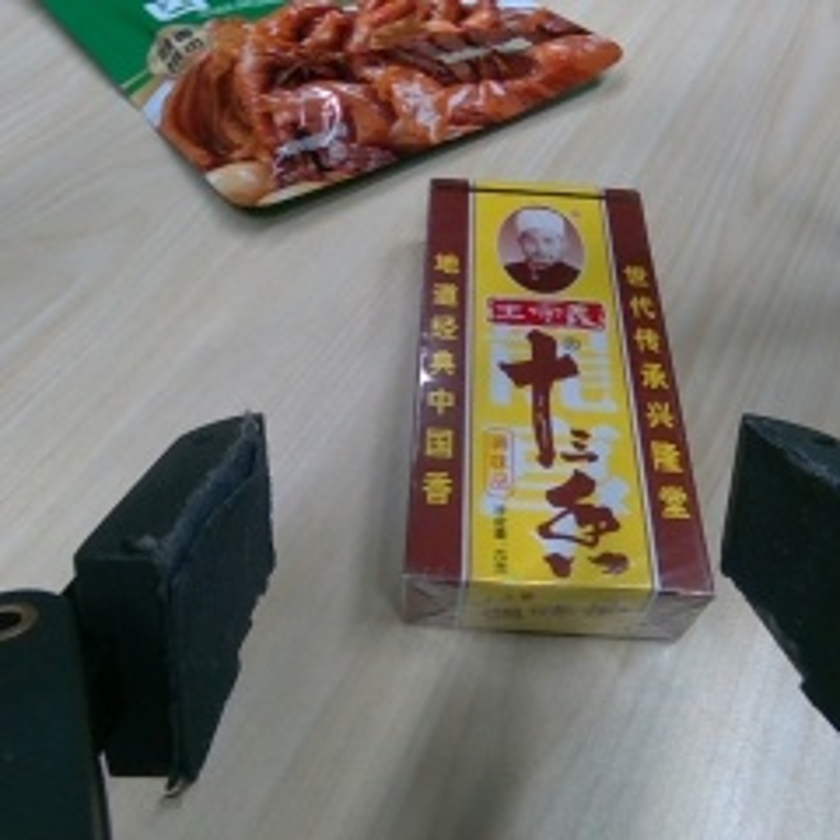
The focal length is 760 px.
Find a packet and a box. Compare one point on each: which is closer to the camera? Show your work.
Packet: at (295, 92), depth ≈ 25.0 cm
Box: at (554, 516), depth ≈ 14.9 cm
Depths: 14.9 < 25.0
Closer to the camera: box
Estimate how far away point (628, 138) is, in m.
0.265
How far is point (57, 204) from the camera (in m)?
0.230
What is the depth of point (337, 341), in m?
0.204
